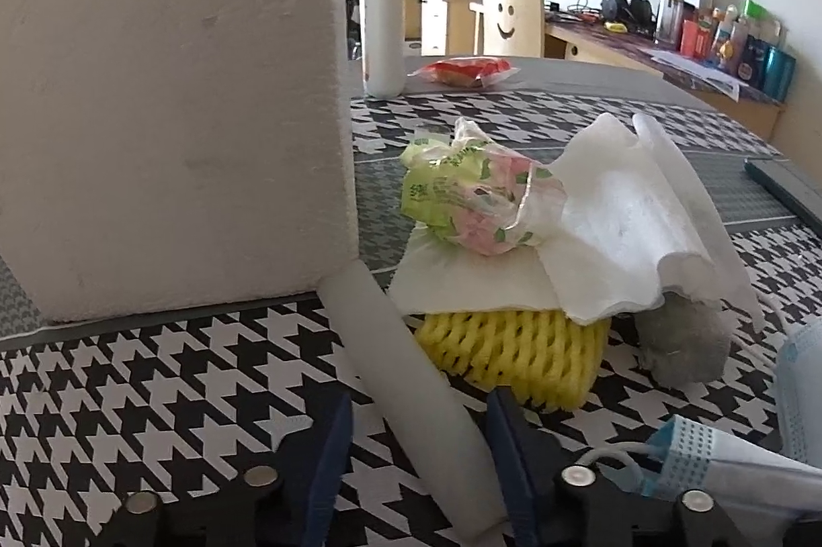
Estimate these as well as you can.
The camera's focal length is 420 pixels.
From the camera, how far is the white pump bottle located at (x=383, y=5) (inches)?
10.7 in.
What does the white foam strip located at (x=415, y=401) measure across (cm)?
2.1 cm.
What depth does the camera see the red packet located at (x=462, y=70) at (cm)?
34.4 cm.
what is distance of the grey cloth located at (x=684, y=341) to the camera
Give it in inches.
4.4 in.
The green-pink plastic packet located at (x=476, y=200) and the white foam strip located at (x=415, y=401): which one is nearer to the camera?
The white foam strip.
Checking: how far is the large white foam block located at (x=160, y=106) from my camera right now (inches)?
3.7 in.
